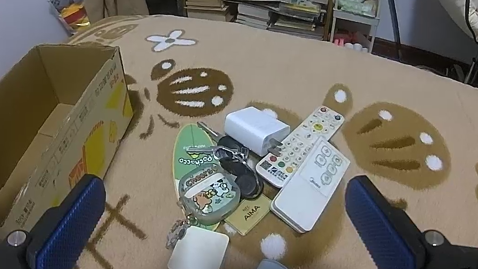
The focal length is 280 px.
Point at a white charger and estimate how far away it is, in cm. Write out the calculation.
Pixel: (252, 127)
Edge pixels: (229, 113), (280, 144)
Span in the image = √((280 − 229)² + (144 − 113)²) = 60 px
Actual span ≈ 7.2 cm
Distance from the camera = focal length × actual span / span in the image = 280 × 7.2 / 60 = 33.6 cm
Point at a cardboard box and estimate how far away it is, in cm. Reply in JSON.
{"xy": [56, 116], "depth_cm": 37.6}
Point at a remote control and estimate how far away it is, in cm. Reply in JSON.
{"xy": [321, 125], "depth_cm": 34.6}
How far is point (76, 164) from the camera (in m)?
0.241
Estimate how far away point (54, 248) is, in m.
0.061
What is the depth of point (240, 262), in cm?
23.0
